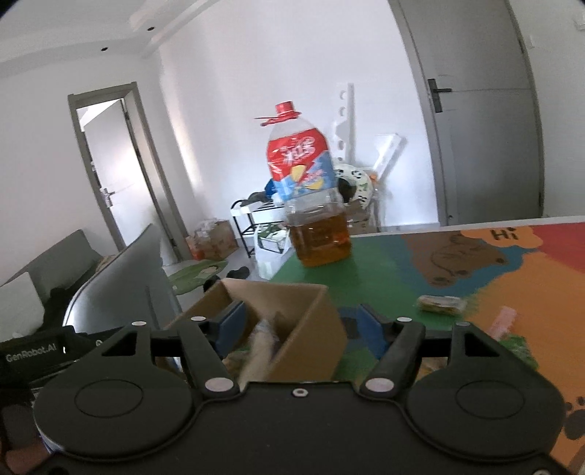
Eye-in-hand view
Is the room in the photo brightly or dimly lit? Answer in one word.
Brightly
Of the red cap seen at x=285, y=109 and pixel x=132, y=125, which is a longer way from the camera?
Pixel x=132, y=125
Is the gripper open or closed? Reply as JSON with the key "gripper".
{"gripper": "open"}
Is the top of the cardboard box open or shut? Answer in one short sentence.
The top of the cardboard box is open.
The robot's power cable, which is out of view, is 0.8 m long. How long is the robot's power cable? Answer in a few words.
0.8 m long
